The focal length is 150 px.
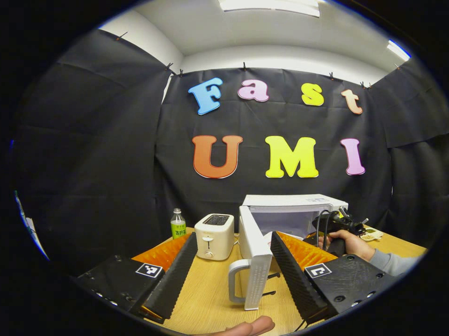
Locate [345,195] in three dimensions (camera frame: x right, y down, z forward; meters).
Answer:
(0.776, 0.201, 0.720)

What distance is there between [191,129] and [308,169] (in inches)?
31.02

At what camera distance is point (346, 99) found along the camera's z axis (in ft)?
2.505

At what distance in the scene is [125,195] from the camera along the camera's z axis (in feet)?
2.302

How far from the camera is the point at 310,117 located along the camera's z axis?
2.770ft

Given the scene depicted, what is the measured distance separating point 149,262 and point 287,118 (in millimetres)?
1029

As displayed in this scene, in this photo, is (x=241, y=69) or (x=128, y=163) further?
(x=241, y=69)

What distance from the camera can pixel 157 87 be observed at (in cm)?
87.7

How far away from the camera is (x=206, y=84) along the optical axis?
97.0 cm

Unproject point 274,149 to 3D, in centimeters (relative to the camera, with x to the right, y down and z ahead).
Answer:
(29.9, -12.9, 86.2)

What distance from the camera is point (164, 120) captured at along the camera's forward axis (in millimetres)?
960

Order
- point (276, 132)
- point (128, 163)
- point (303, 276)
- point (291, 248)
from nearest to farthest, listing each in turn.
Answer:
point (303, 276) → point (291, 248) → point (128, 163) → point (276, 132)

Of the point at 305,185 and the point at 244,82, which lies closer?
the point at 305,185

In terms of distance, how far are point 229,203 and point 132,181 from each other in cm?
58.7

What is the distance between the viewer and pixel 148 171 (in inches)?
34.08

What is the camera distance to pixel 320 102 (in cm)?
82.6

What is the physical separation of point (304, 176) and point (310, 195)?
21.9 centimetres

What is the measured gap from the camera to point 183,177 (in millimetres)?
888

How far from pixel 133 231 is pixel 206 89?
120.2cm

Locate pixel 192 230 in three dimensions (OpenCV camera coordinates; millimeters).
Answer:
(-179, 383, 739)

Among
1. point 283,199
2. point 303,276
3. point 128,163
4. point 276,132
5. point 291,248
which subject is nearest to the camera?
point 303,276

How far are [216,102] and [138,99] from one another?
1.768 feet
